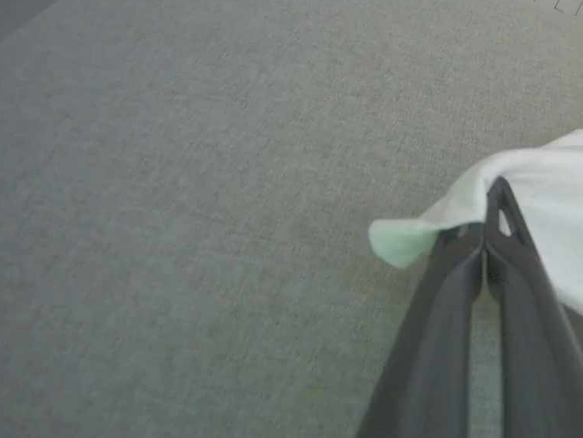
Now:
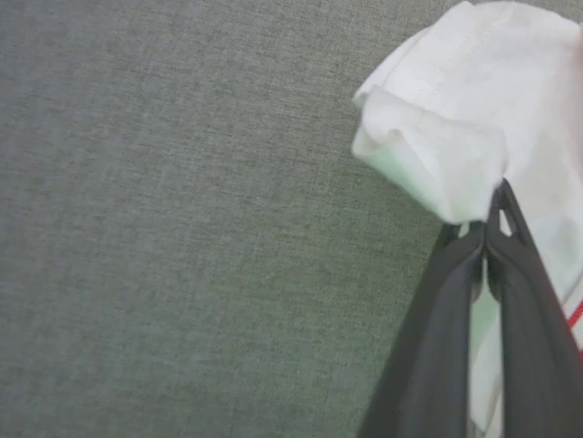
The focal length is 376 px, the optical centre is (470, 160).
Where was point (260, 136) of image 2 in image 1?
[349, 434]
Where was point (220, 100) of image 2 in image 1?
[313, 392]
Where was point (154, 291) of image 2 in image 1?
out of view
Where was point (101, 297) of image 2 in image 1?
out of view
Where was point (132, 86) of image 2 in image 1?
[228, 375]
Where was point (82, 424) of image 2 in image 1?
out of view
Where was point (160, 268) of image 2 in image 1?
out of view
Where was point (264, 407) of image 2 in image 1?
out of view
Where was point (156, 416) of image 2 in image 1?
out of view
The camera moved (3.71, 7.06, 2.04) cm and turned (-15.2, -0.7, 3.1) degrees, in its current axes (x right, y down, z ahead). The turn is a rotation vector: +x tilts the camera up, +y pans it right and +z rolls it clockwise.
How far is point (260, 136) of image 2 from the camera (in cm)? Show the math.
In image 1: (349, 434)
Lens distortion: too large to triangulate
Depth by eye ≈ 13.1 cm
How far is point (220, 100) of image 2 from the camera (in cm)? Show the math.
In image 1: (313, 392)
Lens distortion: small
Without the rotation = (313, 392) rotated by (15.2, 0.7, -3.1) degrees = (345, 277)
Parallax in y = 277 - 100 = 177 px
Pixels from centre = 277 - 160 = 117 px
Depth = (focal length · move down - pixels from centre · move ahead) / parallax = (376 · 7.06 - 117 · 2.04) / 177 = (2654.56 - 238.68) / 177 = 2415.88 / 177 = 13.6 cm
